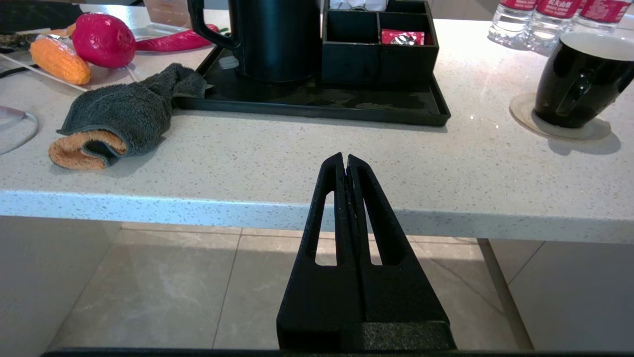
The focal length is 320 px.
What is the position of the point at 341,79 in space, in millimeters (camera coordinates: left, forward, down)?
(-38, 481, -154)

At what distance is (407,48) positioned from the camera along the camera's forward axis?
44.4 cm

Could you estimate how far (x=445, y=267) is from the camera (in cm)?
127.2

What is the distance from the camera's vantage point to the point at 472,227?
318 mm

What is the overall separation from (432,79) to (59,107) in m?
0.522

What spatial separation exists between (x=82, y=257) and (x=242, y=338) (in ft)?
2.208

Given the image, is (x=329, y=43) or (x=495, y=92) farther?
(x=495, y=92)

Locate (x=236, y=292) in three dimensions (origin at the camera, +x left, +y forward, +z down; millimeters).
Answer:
(296, 1195, 411)

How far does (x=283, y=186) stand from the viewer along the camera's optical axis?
33.1 centimetres

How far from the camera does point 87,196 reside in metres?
0.319

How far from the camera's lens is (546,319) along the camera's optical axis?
965 millimetres

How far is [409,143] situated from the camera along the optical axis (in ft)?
1.275

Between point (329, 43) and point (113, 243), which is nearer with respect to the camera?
point (329, 43)

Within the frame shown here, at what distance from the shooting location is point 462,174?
0.351 metres

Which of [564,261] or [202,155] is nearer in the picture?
[202,155]

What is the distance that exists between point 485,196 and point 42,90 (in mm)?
598

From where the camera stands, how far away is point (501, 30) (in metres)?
0.628

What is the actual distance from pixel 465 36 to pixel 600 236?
0.483m

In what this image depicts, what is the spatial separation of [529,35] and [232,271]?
3.824ft

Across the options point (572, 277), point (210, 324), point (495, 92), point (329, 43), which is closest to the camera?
point (329, 43)

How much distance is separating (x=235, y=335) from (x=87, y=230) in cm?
68.3

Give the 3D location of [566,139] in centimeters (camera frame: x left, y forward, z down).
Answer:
(-31.8, 40.2, -5.4)

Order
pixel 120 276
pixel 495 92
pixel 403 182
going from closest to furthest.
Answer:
pixel 403 182 → pixel 495 92 → pixel 120 276
